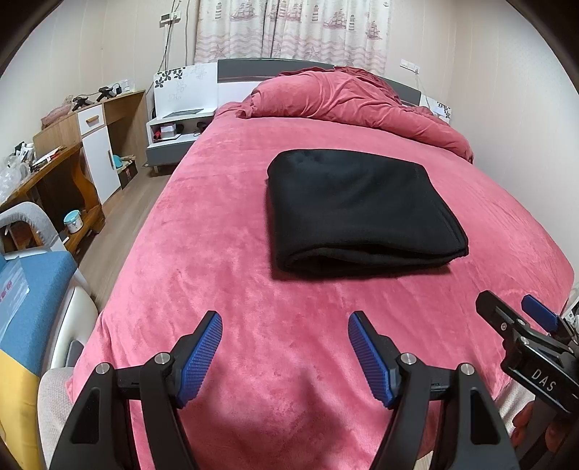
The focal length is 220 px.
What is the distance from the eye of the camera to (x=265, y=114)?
3.078 feet

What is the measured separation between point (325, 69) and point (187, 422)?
1965mm

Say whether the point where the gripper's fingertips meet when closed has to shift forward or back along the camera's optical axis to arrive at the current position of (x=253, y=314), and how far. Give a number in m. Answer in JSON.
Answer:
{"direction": "forward", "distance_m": 0.091}

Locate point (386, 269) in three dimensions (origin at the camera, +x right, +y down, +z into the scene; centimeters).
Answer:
(13.7, 2.2, 27.5)

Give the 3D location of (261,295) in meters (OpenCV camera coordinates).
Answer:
(-0.027, 0.048, 0.240)

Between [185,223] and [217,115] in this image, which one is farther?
[217,115]

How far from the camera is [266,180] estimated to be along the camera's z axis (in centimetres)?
42.6

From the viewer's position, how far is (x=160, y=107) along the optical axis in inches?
53.07

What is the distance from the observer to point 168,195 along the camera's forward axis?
388 mm

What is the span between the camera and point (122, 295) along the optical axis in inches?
8.72

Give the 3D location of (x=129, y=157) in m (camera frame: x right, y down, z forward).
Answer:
(-1.349, -0.830, 1.427)

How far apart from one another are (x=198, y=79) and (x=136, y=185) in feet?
3.253

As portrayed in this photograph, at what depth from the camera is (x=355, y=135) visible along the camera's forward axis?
811 mm

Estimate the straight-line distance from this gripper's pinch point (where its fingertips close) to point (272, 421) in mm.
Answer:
109

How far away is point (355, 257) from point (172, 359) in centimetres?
21.0

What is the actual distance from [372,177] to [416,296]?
18.7 centimetres

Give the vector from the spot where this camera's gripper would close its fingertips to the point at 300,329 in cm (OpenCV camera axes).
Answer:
(1.6, 4.3, 8.3)

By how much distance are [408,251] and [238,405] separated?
0.252 metres

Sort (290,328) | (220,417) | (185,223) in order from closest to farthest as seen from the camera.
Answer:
(220,417), (290,328), (185,223)

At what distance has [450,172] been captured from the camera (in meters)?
0.659

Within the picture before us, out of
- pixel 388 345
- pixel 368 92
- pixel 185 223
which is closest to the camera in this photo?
pixel 388 345

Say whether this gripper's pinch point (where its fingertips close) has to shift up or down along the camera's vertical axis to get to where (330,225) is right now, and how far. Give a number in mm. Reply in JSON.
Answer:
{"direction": "up", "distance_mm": 65}

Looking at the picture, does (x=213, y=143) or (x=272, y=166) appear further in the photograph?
(x=213, y=143)

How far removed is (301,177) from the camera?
0.294 m

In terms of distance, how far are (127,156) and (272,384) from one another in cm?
212.9

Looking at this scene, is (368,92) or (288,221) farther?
(368,92)

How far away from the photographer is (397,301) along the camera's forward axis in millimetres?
245
